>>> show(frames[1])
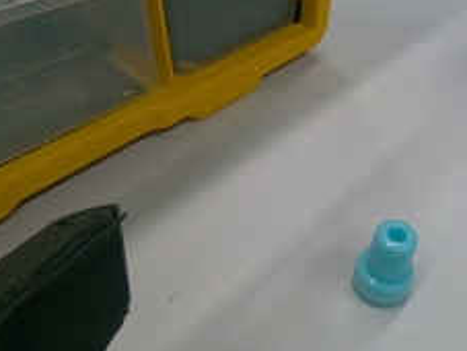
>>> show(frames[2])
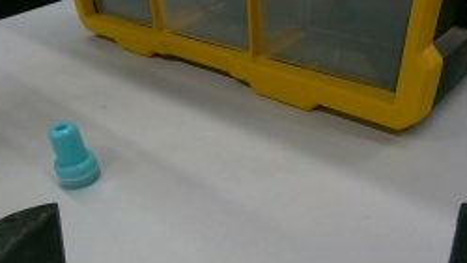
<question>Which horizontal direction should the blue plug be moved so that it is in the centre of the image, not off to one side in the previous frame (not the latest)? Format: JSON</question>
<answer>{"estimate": "left"}</answer>
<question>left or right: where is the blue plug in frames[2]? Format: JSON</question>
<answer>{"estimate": "left"}</answer>
